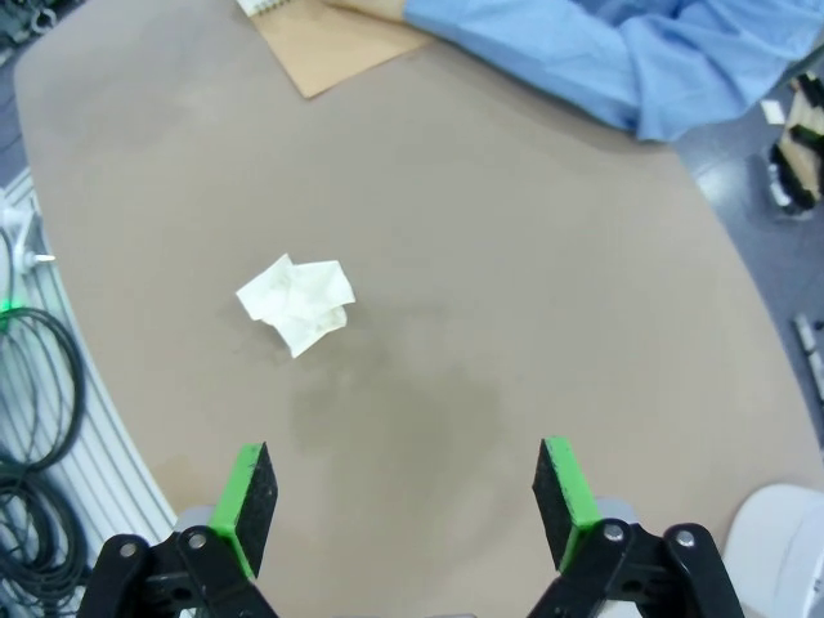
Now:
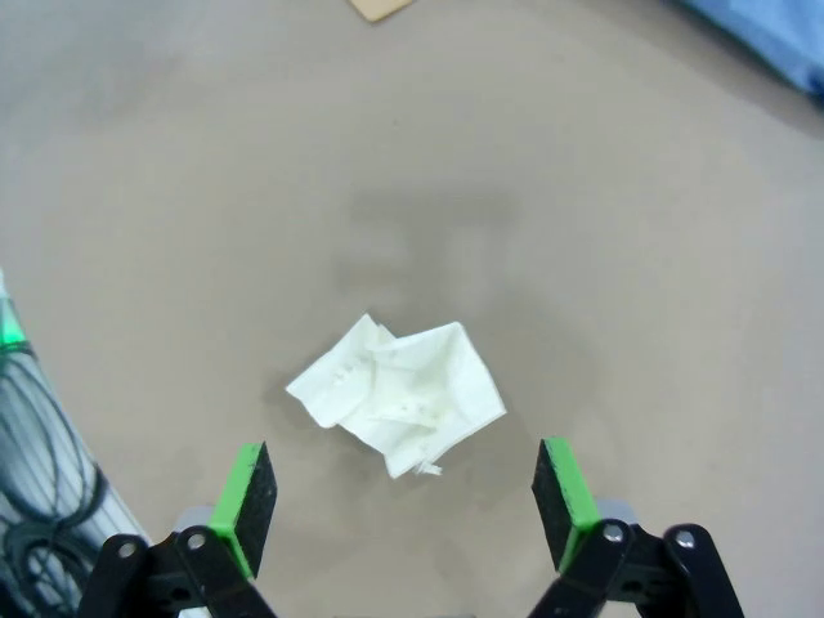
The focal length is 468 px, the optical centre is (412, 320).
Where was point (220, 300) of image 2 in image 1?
[203, 255]
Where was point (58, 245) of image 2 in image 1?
[95, 217]
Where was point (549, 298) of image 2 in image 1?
[396, 260]
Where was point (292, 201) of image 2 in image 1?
[253, 200]
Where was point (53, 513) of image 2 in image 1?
[26, 459]
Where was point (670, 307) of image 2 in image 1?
[477, 269]
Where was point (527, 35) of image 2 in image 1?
[399, 111]
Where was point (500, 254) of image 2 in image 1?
[368, 234]
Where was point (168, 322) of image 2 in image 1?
[166, 268]
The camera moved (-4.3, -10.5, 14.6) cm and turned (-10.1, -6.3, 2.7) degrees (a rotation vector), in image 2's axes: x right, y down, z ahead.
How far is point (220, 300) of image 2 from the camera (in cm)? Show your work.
In image 1: (203, 255)
Lens distortion: too large to triangulate
Depth: about 23.5 cm
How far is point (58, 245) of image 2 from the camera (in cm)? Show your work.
In image 1: (95, 217)
Lens distortion: too large to triangulate
Depth: about 24.1 cm
